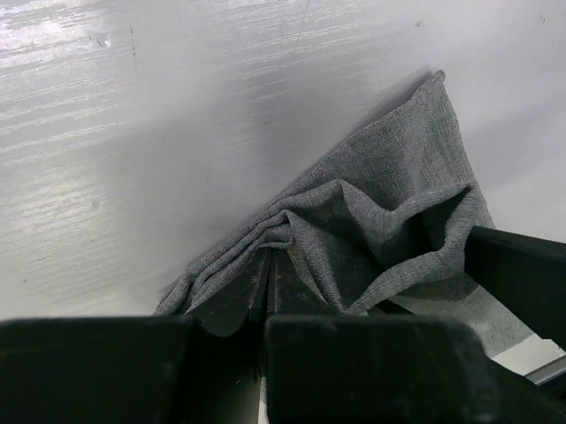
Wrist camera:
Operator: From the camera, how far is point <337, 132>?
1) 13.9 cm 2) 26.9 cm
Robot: 1) 13.9 cm
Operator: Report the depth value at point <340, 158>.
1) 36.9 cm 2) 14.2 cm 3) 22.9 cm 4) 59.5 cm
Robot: 2) 14.2 cm
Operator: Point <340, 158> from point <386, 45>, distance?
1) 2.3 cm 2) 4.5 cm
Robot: 2) 4.5 cm
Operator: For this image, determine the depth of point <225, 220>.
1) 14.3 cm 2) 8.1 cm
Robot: 1) 14.3 cm
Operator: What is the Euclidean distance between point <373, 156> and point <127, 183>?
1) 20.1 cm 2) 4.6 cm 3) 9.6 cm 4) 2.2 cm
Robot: 3) 9.6 cm
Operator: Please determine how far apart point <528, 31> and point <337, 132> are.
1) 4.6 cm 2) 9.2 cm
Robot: 2) 9.2 cm
